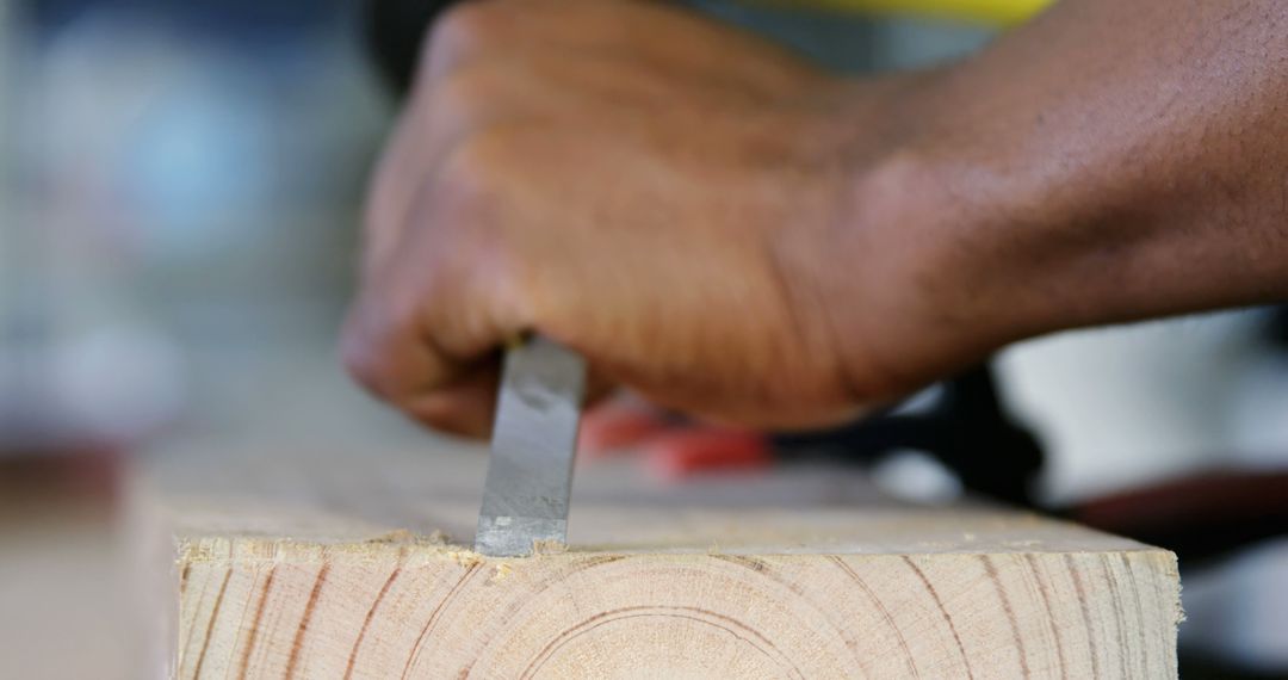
The estimated depth of pixel (675, 264) from the camera is 0.533 metres.
The depth of the chisel seen at (531, 450) is 0.461 metres.
The camera is separated from pixel (643, 60) by 0.590 metres.
The scene depth at pixel (762, 313) is 0.533 metres.
Measured from the camera, pixel (407, 314) is 0.554 metres away.
Measured point to point, the chisel seen at (531, 450) and pixel (643, 60) are 0.169 metres apart.
